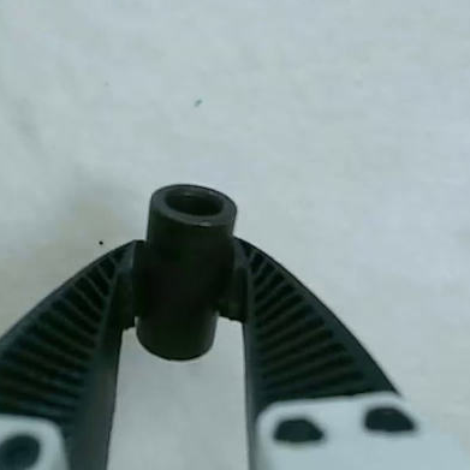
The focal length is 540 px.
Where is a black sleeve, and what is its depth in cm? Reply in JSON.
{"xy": [186, 237], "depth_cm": 11.2}
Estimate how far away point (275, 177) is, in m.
0.161
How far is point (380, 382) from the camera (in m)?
0.085
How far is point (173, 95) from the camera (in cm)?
16.2
